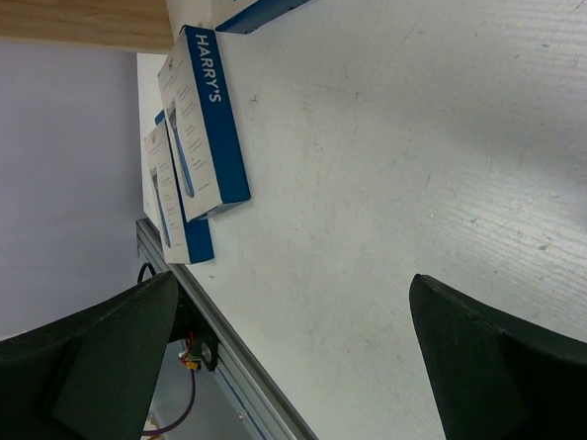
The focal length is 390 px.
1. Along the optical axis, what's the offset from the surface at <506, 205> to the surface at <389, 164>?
Around 2.3 inches deeper.
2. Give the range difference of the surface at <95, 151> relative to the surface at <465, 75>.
The surface at <95, 151> sits 20.2 inches further back.
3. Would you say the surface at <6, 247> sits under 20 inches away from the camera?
no
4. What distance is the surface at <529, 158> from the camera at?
7.2 inches from the camera.
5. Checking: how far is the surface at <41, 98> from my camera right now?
Its depth is about 25.0 inches.
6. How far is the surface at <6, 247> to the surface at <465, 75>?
roughly 31.1 inches
